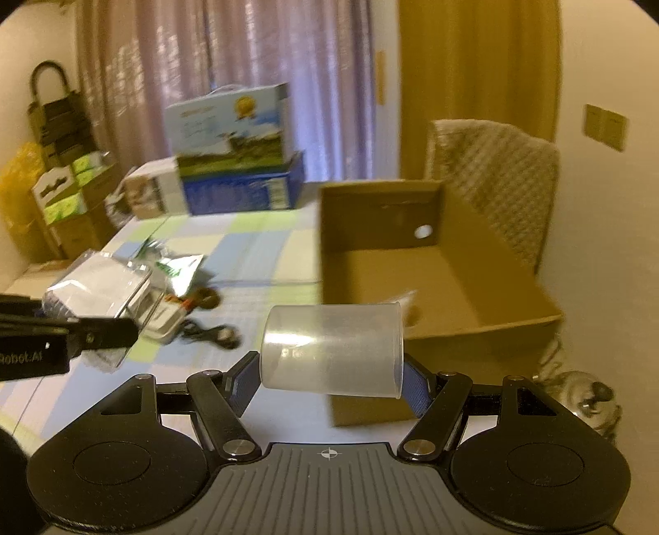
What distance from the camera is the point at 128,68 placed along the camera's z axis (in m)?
1.194

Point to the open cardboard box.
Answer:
[473,329]

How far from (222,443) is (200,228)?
686 millimetres

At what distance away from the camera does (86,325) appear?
110mm

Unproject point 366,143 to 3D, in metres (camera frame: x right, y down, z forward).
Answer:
(0.196, -0.742, 1.496)

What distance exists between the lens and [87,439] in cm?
4.6

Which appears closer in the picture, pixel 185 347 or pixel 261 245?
pixel 185 347

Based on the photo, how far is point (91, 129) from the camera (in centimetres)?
143.2

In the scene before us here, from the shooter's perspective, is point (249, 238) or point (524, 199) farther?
point (524, 199)

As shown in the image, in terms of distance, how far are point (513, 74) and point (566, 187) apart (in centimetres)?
35.7

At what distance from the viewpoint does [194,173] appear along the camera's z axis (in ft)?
2.126

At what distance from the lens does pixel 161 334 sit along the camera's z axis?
0.380 metres

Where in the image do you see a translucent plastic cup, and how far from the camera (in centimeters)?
[333,350], 12.9 centimeters

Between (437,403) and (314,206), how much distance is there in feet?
2.212

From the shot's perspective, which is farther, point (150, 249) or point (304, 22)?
point (304, 22)

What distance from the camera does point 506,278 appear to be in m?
0.308

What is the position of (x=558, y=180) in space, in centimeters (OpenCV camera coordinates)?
(69.1, -31.7, 70.1)

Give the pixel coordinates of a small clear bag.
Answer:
(406, 298)

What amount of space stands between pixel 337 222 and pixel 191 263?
0.842 feet

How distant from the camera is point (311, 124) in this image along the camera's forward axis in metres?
1.465

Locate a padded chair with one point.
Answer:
[494,176]
